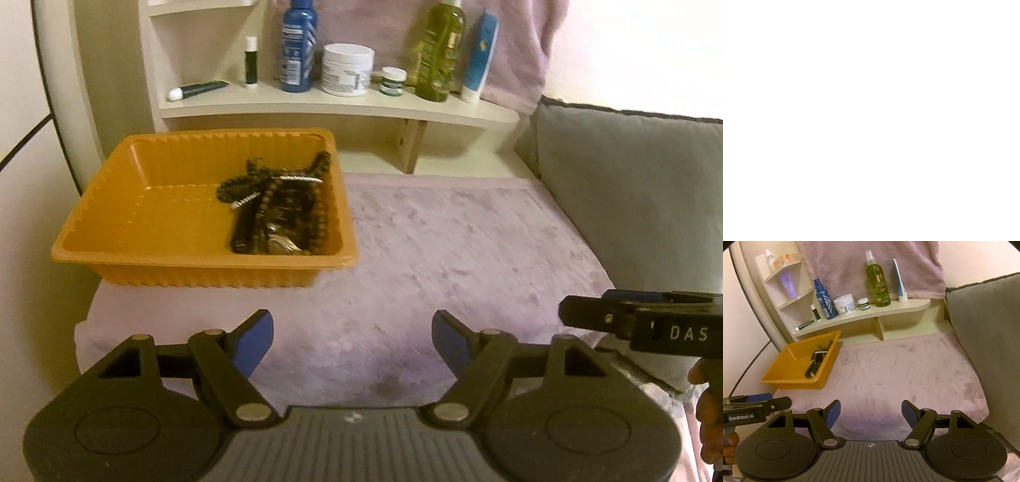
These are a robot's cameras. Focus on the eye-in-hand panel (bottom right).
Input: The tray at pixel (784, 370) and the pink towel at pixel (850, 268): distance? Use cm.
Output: 41.9 cm.
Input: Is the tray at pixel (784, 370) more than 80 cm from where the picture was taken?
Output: No.
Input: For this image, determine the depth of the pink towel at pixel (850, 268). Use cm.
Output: 34.9 cm.
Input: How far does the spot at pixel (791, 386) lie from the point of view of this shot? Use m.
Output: 0.357 m.
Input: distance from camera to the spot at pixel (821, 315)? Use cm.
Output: 47.8 cm.
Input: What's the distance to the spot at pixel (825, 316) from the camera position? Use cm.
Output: 48.0 cm.
